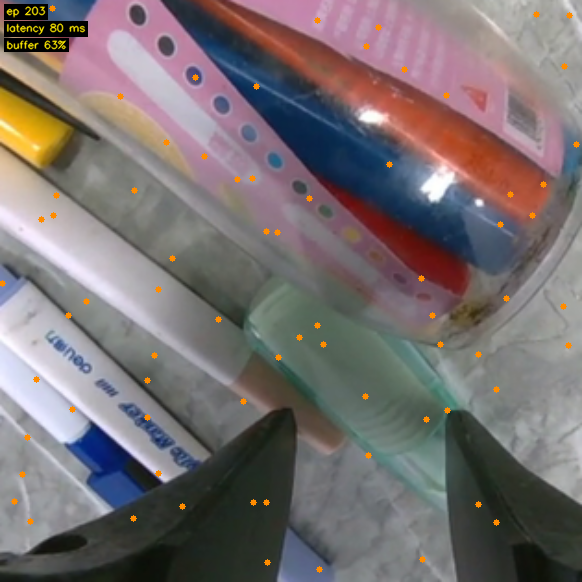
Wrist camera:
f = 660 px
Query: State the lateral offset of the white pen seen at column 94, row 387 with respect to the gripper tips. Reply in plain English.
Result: With respect to the gripper tips, the lateral displacement of the white pen seen at column 94, row 387 is 0.061 m to the left.
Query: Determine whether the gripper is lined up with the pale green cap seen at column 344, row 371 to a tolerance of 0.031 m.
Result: Yes
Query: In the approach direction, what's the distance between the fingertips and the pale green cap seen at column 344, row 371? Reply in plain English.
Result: Moving straight along its axis, the tool tip reaches the level of the pale green cap seen at column 344, row 371 after 0.005 m.
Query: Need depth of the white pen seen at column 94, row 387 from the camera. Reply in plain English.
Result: The photo places the white pen seen at column 94, row 387 at a depth of 0.148 m.
